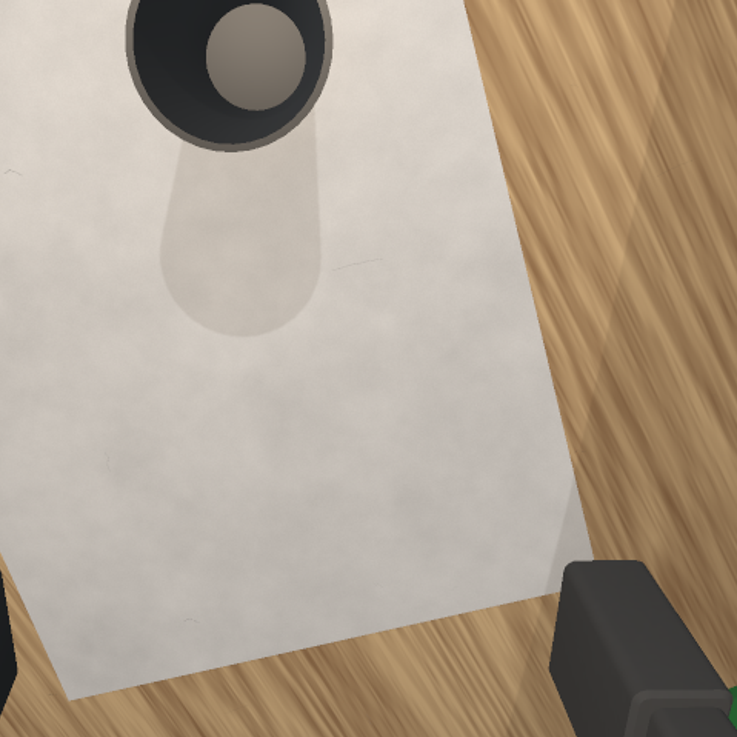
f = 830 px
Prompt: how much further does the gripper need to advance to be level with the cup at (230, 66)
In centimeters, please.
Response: 35.2cm.

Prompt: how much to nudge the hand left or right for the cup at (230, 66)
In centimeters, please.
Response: 2.4cm left.

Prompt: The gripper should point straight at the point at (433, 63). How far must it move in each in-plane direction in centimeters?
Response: 7.3cm right, then 4.3cm up.

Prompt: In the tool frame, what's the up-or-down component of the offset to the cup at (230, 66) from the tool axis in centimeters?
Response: 4.1cm up.

